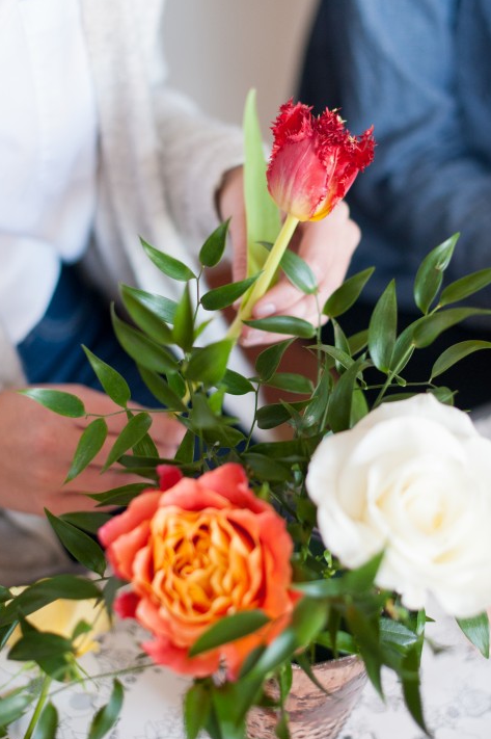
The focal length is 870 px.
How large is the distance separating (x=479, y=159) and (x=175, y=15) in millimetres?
570

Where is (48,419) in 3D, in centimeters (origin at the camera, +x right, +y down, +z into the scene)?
(-14, 3, 60)

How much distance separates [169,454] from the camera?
58cm

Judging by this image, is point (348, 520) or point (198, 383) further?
point (198, 383)

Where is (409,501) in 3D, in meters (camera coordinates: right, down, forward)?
(0.06, 0.05, 0.30)

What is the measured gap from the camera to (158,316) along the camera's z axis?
38cm

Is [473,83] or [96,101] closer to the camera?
[96,101]

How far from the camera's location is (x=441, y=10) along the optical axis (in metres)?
0.91

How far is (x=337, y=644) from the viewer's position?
14.0 inches

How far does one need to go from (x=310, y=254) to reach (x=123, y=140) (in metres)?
0.26

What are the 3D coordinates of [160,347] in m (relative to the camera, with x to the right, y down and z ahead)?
(-0.04, -0.01, 0.39)

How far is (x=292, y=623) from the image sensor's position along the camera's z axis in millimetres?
301

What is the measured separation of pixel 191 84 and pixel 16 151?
2.55ft

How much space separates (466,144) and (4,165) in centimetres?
56

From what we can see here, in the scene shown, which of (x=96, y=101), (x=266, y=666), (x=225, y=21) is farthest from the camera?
(x=225, y=21)

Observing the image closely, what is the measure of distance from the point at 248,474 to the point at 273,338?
7.0 inches

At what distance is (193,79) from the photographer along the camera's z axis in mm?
1403

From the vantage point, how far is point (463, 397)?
85cm

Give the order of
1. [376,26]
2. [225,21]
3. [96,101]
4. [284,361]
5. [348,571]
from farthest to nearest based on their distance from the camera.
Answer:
[225,21] → [376,26] → [96,101] → [284,361] → [348,571]

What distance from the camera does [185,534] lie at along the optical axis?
1.03 feet

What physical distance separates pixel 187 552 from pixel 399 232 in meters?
0.72

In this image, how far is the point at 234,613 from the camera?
1.00ft

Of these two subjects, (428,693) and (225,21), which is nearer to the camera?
(428,693)
